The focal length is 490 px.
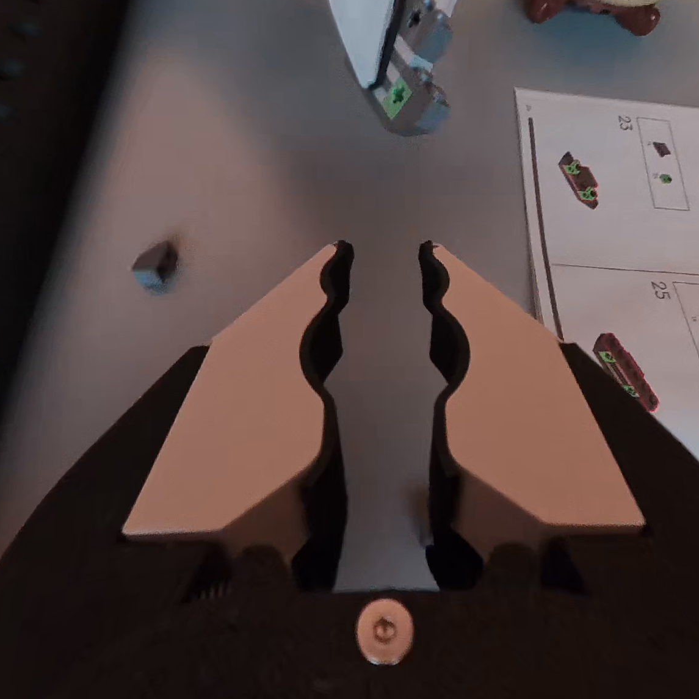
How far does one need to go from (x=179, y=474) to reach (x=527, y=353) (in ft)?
0.203

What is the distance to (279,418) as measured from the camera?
0.271ft

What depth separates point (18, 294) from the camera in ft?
0.610

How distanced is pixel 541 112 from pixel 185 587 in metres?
0.251

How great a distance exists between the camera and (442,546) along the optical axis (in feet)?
0.585

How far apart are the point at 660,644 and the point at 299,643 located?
3.6 centimetres

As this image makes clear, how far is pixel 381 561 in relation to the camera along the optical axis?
0.178 metres

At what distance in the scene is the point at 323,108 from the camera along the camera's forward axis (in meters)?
0.226

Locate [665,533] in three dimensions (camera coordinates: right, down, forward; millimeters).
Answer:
(41, 23, 63)

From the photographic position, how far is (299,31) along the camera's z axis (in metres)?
0.237

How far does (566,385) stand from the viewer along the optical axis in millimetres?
84

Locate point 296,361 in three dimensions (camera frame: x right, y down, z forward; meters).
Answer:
(-0.009, 0.001, 0.093)

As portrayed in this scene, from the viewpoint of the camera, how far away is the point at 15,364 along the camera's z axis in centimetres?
19.0

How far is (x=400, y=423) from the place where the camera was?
0.622ft

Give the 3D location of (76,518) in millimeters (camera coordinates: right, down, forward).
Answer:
(-35, 21, 72)
